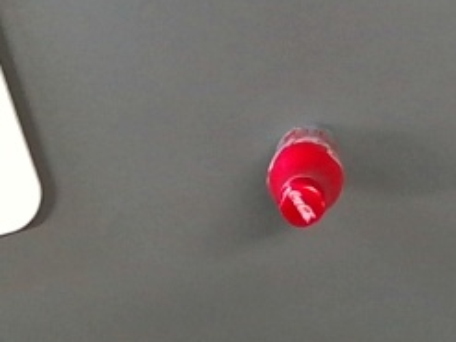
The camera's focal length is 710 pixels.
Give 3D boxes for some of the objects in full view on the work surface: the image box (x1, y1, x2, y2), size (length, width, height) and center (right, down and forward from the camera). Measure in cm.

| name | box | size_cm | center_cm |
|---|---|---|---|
| red bottle | [268, 128, 345, 227] | [5.2, 4.6, 13.8] | [5.7, 0.0, 51.9] |

